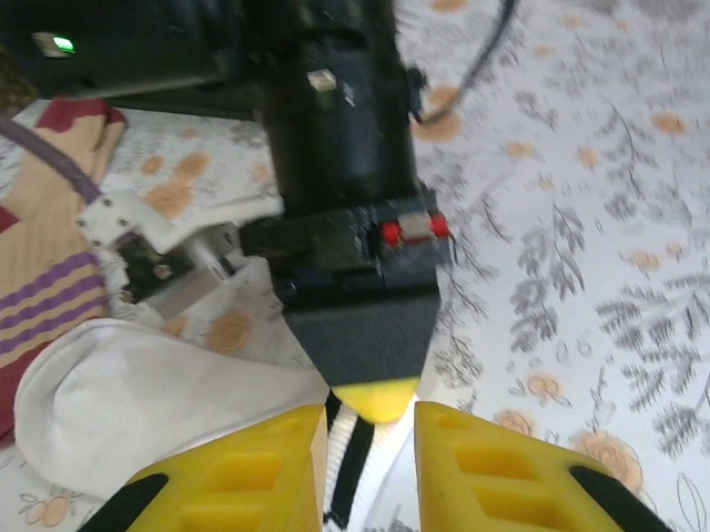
Say the depth of the spot at (189, 503). Report lengths in centimeters. Roughly is fine.
Answer:
Maybe 6 centimetres.
Does the spot at (237, 391) lie farther from the camera than the spot at (536, 182)?
Answer:
Nope.
Need depth of the spot at (519, 286) from the camera. Report lengths in centimeters. Roughly is fine.
Answer:
24 centimetres from the camera.
Out of the spot at (517, 461) and the spot at (635, 21), which is closer in?
Answer:
Pretty sure it's the spot at (517, 461).
Distance of the spot at (635, 21) relative to the spot at (202, 405)? Report lengths in centimeters. Roughly is fine.
Answer:
~47 centimetres
